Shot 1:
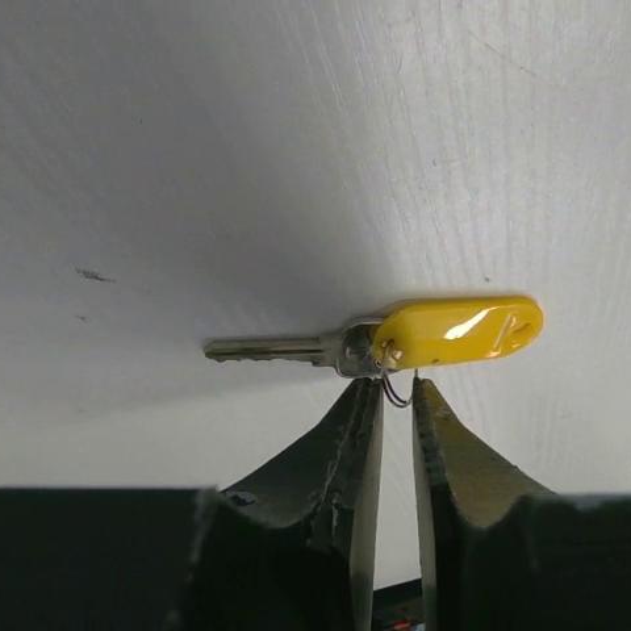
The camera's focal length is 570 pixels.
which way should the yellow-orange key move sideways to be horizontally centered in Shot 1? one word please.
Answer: left
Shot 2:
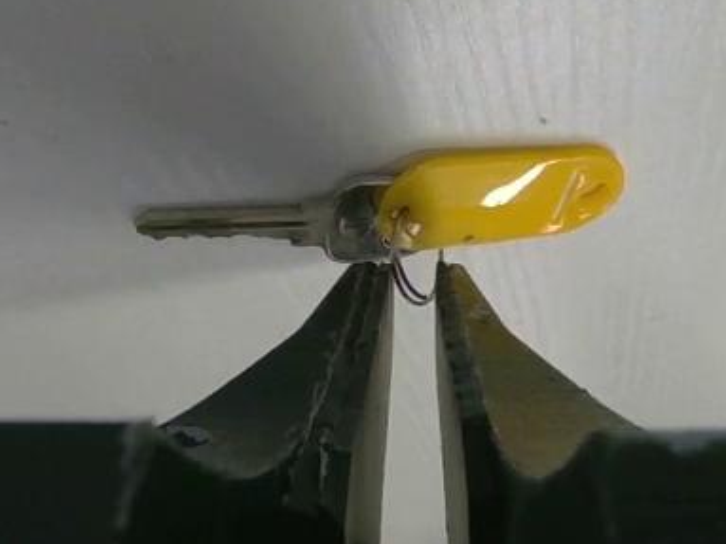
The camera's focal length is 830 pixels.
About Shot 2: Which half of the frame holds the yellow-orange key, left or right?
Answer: right
